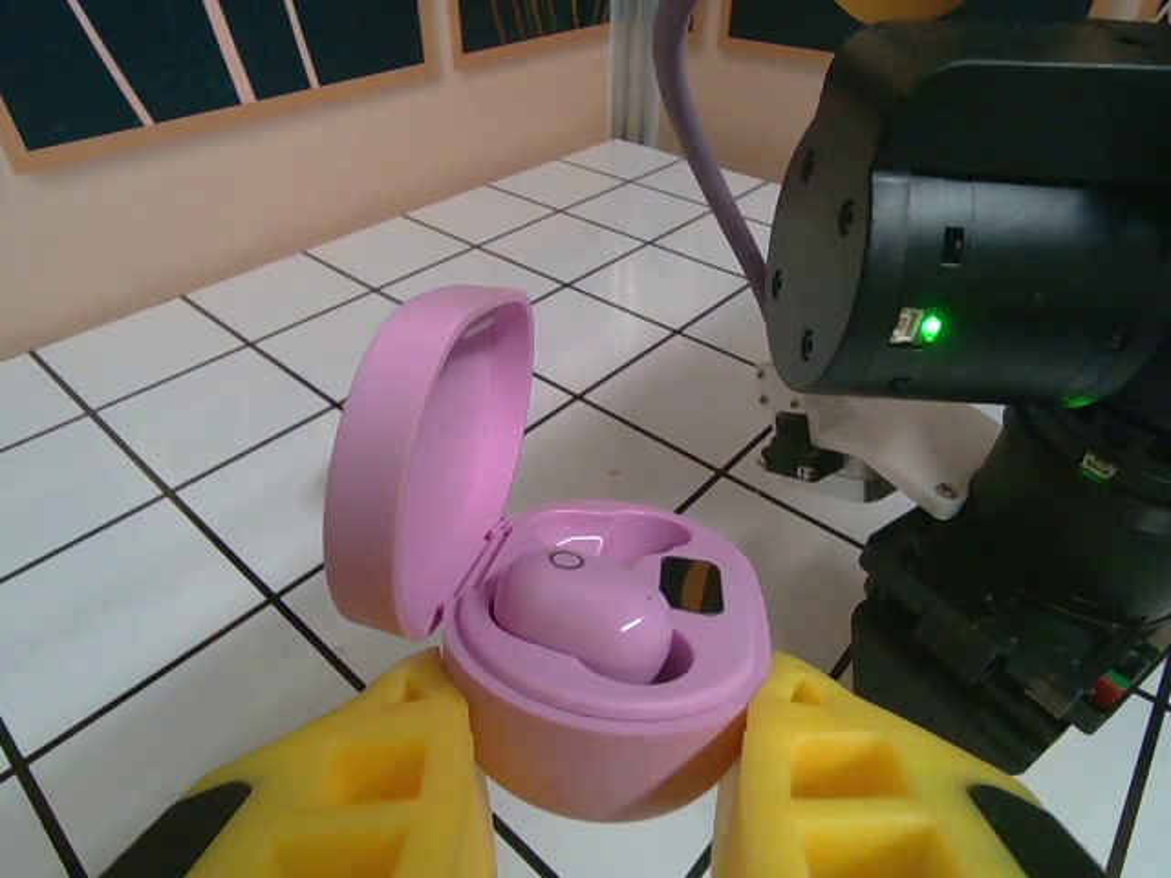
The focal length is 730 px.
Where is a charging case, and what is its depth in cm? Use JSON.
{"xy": [586, 714], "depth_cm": 7.2}
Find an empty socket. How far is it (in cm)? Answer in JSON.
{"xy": [692, 653], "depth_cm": 8.1}
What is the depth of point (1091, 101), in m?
0.113
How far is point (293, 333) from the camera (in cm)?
48.3
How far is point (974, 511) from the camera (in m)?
0.202
